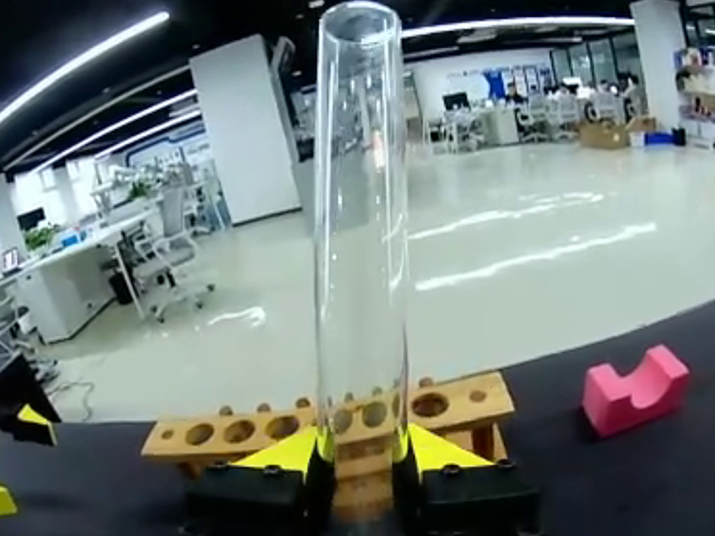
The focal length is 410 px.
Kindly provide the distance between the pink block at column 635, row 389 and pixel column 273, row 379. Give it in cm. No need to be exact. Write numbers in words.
One hundred seventy-nine centimetres
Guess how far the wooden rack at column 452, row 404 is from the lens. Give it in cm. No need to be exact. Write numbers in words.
Twenty-two centimetres
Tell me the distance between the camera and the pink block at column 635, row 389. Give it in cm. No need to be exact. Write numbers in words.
Twenty-five centimetres
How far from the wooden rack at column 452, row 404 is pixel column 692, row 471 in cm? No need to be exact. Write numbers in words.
Nineteen centimetres
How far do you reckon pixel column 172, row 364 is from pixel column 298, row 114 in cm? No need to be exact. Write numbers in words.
Four hundred twenty-four centimetres
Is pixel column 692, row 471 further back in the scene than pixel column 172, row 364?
No
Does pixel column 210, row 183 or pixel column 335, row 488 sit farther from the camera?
Pixel column 210, row 183
